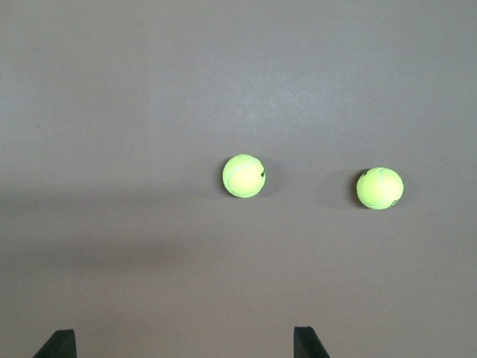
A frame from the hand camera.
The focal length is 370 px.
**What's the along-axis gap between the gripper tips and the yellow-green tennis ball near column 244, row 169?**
40.0 centimeters

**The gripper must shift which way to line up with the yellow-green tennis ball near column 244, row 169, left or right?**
right

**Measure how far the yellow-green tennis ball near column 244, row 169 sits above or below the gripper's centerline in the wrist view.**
up: 5.8 centimeters

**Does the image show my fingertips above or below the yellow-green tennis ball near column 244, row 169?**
below

